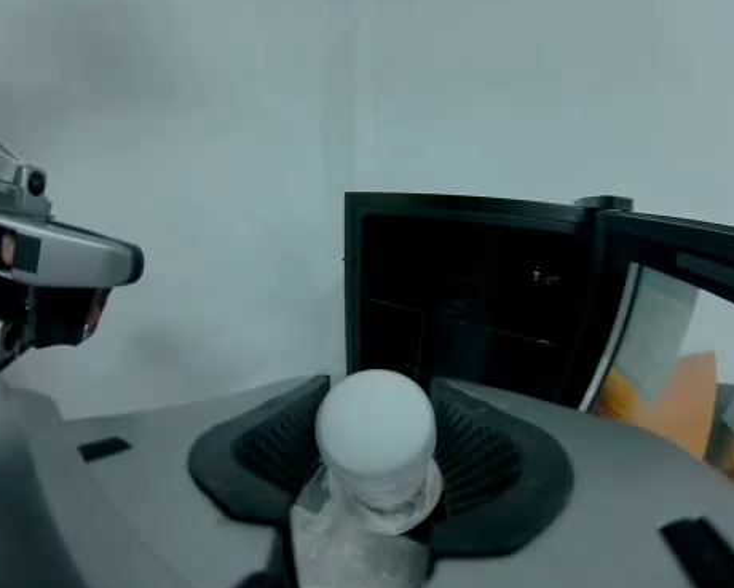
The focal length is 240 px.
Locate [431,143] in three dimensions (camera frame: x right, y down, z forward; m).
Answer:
(0.176, -0.412, 0.564)

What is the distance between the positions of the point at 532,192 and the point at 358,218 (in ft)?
1.471

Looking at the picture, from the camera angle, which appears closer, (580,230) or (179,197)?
(580,230)

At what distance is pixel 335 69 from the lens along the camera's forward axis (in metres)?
0.569

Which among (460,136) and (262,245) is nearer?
(460,136)

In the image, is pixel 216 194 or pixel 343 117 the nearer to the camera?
pixel 216 194

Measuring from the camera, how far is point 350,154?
64.8 cm

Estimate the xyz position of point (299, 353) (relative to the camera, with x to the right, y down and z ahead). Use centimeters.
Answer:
(-24.0, 21.4, 84.0)

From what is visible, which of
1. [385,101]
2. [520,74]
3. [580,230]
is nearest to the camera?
[580,230]

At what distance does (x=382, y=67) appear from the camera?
543mm

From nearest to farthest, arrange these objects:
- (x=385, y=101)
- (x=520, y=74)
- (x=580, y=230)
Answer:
1. (x=580, y=230)
2. (x=520, y=74)
3. (x=385, y=101)

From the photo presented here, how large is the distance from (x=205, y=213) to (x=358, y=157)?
44.4 cm

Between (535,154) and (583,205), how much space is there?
36.4 cm

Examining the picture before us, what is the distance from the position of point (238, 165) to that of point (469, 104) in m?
0.617

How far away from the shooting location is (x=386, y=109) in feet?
1.933

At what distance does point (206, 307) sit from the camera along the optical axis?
546 millimetres

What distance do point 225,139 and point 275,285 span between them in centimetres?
41.9

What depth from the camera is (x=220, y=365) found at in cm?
60.6

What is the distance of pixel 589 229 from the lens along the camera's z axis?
7.86 inches

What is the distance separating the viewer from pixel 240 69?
41.1 centimetres

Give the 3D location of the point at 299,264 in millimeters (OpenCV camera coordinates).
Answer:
(-219, -93, 756)

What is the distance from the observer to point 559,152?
404mm

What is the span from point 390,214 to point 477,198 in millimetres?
127
